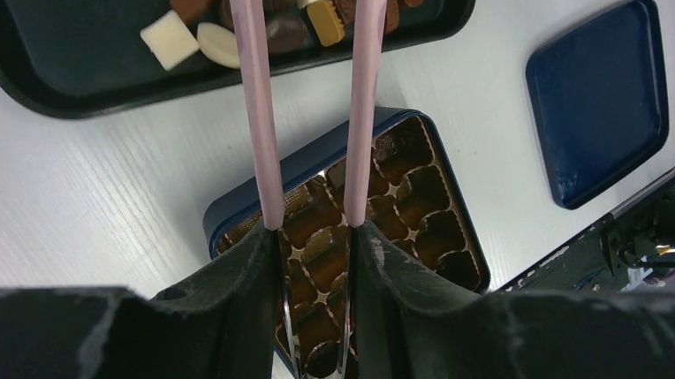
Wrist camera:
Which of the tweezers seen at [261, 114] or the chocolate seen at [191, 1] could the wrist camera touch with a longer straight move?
The chocolate
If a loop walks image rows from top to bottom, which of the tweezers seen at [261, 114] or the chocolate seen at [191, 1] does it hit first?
The chocolate
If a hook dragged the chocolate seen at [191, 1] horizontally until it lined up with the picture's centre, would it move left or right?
Right
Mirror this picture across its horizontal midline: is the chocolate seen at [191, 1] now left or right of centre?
Left
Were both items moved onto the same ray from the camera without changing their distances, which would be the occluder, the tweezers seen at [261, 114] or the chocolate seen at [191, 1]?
The tweezers
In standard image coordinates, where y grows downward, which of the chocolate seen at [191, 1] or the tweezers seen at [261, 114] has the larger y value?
The tweezers
